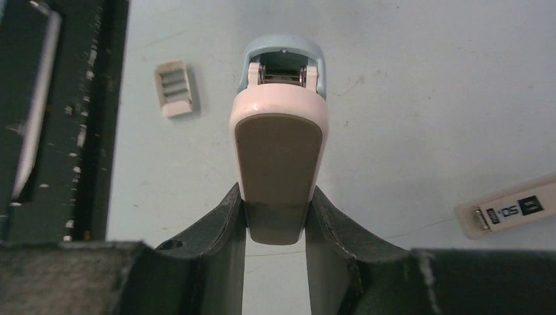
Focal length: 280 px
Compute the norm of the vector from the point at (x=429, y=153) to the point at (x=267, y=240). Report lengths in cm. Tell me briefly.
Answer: Estimated: 22.2 cm.
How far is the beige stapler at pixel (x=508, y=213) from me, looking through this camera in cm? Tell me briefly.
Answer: That's 23.3 cm.
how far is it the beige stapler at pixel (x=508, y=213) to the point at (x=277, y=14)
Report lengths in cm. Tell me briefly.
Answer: That's roughly 31.4 cm.
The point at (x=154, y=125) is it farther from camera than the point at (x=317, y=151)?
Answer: Yes
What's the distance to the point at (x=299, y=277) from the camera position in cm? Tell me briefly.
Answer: I'd estimate 25.3 cm.
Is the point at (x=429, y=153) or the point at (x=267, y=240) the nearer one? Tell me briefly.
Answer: The point at (x=267, y=240) is nearer.
